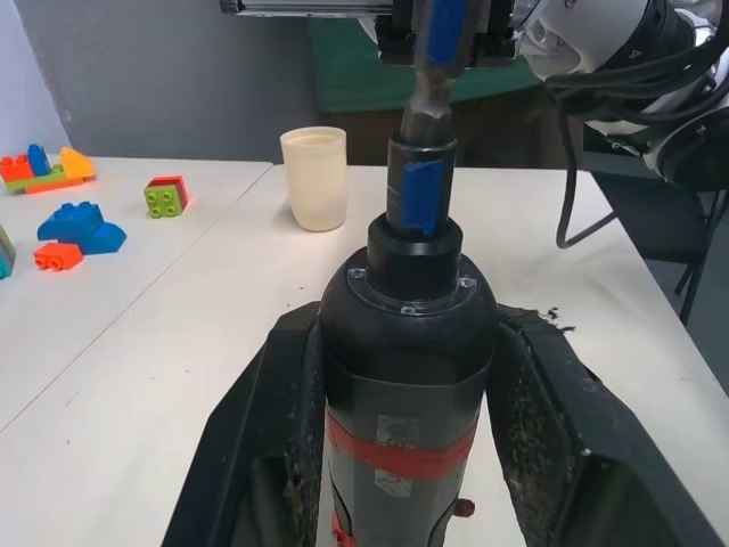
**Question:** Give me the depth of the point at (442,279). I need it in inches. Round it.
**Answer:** 3

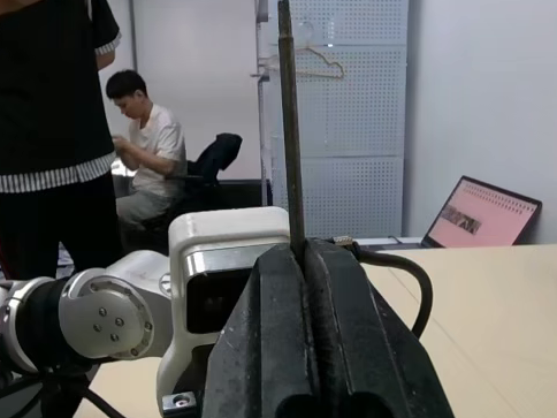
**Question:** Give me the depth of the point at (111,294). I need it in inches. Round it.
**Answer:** 10

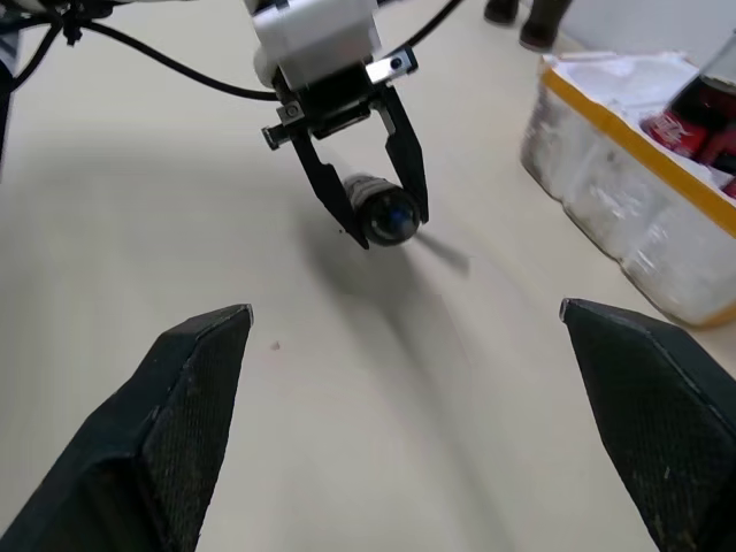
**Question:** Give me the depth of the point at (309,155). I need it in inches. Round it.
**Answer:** 10

